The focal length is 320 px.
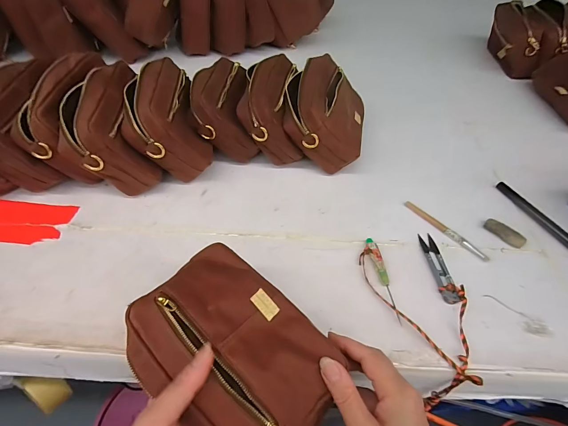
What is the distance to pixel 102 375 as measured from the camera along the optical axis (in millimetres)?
387

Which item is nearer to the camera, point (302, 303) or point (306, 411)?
point (306, 411)

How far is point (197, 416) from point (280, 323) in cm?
9.6

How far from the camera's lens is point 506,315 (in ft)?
1.216

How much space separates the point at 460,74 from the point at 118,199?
924mm

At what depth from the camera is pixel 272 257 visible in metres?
0.409

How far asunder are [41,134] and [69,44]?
1.282ft

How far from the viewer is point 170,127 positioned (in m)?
0.426

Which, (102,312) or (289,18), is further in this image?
(289,18)

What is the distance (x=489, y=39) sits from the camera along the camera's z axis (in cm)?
88.9

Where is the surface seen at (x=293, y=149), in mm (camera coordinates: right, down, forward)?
(15, -98, 493)

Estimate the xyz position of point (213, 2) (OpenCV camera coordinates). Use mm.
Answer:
(-158, -468, 708)

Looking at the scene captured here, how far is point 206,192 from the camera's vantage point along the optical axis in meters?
0.477

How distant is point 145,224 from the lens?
0.438 m

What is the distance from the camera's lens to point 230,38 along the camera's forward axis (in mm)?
760

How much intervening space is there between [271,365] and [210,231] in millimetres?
217

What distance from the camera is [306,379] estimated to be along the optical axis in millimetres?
261

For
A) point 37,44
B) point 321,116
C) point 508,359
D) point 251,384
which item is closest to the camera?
point 251,384

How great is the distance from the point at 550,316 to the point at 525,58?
66.9 cm

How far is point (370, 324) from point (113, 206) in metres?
0.379

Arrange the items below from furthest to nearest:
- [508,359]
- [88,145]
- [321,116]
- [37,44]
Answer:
1. [37,44]
2. [321,116]
3. [88,145]
4. [508,359]

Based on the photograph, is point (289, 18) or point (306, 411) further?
point (289, 18)

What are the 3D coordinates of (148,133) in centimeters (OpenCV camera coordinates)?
(-17.7, -10.4, 41.4)
